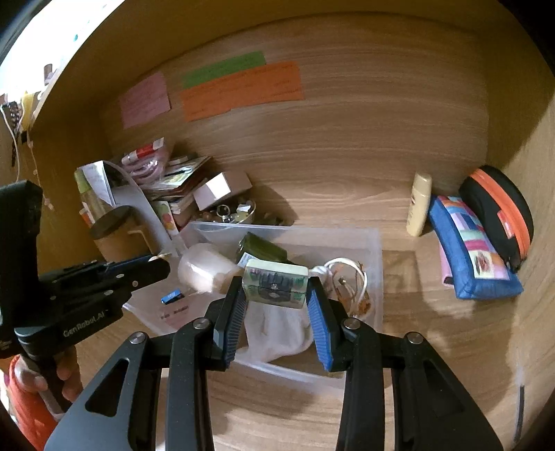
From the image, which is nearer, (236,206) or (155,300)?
(155,300)

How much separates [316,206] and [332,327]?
1.001ft

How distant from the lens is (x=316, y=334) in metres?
0.087

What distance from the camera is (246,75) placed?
26.2 centimetres

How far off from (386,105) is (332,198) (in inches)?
7.02

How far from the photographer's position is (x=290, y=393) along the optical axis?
6.24 inches

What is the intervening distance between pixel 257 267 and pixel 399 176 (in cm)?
29.5

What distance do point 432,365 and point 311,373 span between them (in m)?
0.154

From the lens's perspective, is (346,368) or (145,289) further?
(145,289)

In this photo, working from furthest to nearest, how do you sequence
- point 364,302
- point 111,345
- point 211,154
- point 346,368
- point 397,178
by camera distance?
point 211,154, point 397,178, point 111,345, point 364,302, point 346,368

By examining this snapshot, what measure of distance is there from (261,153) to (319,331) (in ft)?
1.009

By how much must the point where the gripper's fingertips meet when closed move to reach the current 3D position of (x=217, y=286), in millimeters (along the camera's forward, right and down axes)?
(93, -62, 24)

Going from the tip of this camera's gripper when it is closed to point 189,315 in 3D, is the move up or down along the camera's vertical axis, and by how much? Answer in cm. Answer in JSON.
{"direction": "down", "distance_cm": 4.6}

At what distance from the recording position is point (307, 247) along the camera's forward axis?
250mm

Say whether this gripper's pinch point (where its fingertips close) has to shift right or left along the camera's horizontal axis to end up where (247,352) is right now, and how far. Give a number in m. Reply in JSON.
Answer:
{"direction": "left", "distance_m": 0.025}

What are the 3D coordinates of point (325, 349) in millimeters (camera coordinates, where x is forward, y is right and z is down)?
(71, 20, 45)

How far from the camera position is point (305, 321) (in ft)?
0.516

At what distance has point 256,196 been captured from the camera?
0.384 m

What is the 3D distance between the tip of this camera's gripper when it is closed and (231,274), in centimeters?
11.3

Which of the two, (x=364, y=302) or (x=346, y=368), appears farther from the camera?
(x=364, y=302)

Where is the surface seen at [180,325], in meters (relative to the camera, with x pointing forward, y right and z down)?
(0.180, -0.090, 0.091)

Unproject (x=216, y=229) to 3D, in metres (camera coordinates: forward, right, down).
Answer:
(0.287, -0.079, -0.002)

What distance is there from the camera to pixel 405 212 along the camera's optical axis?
0.321 meters

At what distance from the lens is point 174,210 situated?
31.3 centimetres

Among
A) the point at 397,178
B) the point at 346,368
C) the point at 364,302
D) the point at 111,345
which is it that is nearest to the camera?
the point at 346,368

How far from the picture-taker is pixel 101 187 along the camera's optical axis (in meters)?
0.243

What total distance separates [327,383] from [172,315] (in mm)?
155
